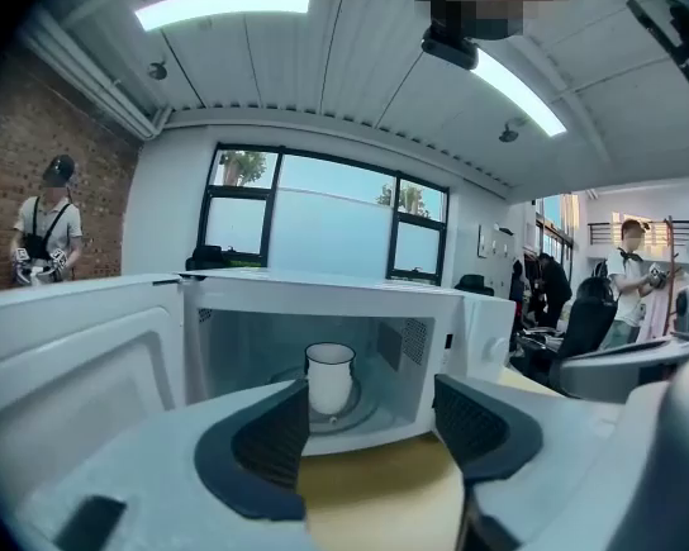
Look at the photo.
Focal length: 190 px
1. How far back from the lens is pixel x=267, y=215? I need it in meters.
2.40
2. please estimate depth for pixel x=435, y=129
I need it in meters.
1.95
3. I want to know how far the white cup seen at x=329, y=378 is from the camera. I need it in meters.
0.24
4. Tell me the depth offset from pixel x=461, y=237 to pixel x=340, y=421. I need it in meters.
-2.21
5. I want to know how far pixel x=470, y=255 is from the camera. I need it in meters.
2.25
